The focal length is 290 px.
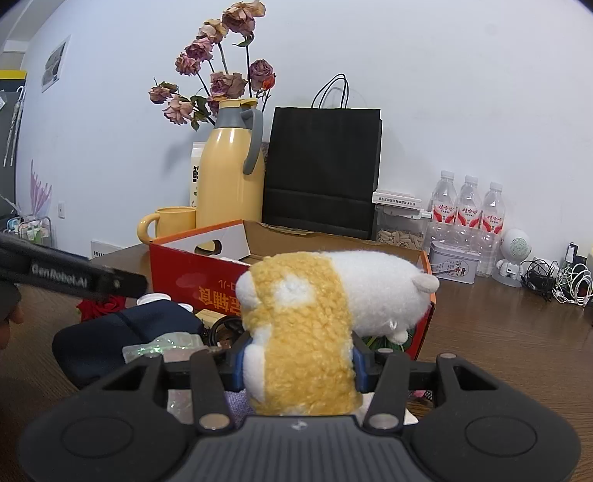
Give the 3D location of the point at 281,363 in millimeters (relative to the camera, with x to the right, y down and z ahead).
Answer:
(-6, 45, 99)

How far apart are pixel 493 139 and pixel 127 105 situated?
49.25 inches

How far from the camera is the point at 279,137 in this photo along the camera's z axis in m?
0.641

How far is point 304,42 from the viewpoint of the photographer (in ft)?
2.196

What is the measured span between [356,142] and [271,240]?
0.900 feet

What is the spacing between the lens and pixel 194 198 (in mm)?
651

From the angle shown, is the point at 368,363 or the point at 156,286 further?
the point at 156,286

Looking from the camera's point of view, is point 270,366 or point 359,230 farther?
point 359,230

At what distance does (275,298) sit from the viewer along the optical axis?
0.409 feet

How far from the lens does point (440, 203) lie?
23.19 inches

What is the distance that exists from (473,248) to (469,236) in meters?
0.030

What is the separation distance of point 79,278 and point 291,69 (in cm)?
76.4

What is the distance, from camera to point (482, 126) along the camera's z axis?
560 millimetres

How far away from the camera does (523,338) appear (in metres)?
0.295

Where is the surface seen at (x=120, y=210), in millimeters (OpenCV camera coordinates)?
(-724, -140, 1023)

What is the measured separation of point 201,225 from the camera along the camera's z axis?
1.850 feet

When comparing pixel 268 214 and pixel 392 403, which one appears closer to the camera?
pixel 392 403
